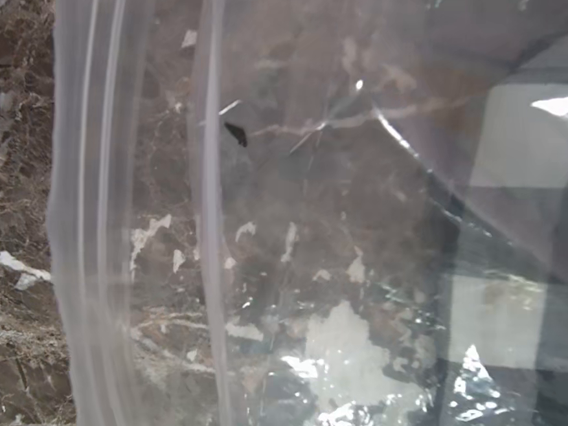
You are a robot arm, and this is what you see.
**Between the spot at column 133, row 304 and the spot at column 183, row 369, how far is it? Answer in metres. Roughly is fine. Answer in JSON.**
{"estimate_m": 0.04}

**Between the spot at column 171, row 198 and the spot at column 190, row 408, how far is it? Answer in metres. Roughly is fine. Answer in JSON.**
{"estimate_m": 0.11}

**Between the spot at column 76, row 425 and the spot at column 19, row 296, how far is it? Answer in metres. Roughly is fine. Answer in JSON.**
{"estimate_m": 0.08}

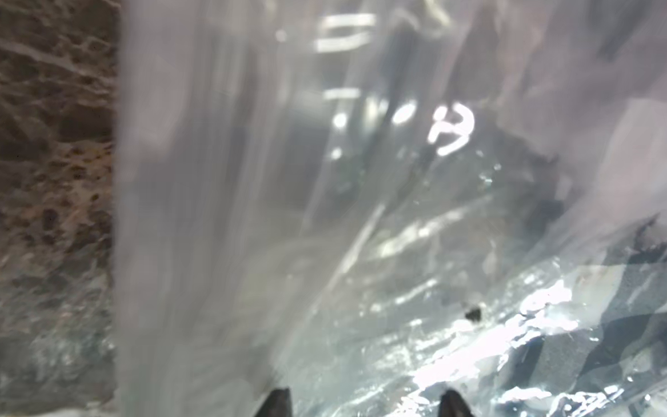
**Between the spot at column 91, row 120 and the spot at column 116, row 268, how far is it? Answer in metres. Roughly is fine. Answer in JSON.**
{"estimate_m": 0.04}

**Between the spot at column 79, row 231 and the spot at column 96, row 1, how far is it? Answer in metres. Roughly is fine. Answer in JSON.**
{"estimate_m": 0.06}

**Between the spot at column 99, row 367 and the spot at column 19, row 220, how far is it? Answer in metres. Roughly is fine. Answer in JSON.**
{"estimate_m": 0.05}

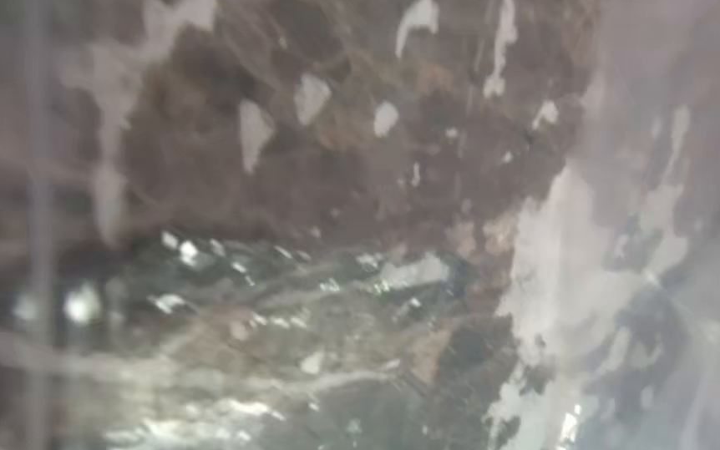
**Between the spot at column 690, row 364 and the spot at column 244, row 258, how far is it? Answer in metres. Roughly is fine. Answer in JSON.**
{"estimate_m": 0.21}

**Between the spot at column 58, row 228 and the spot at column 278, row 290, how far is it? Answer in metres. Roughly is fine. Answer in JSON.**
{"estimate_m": 0.04}

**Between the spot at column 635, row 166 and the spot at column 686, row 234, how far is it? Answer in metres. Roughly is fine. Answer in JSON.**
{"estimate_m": 0.05}

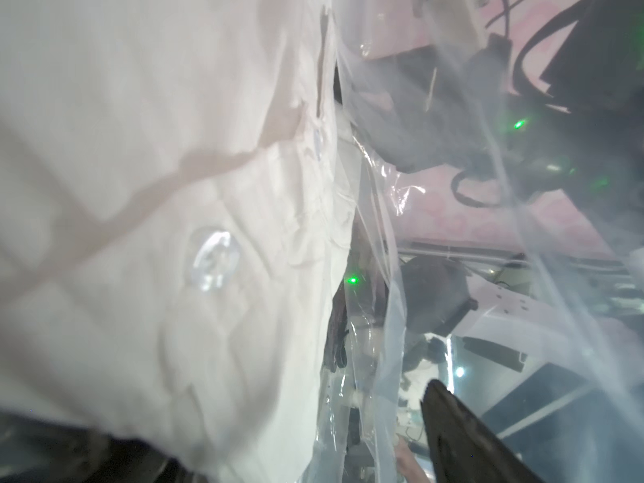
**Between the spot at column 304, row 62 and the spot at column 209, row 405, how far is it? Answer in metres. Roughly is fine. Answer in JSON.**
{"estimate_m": 0.11}

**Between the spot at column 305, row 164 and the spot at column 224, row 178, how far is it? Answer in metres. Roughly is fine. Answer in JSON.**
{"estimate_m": 0.05}

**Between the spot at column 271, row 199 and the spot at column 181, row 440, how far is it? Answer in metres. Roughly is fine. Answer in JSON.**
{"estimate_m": 0.06}

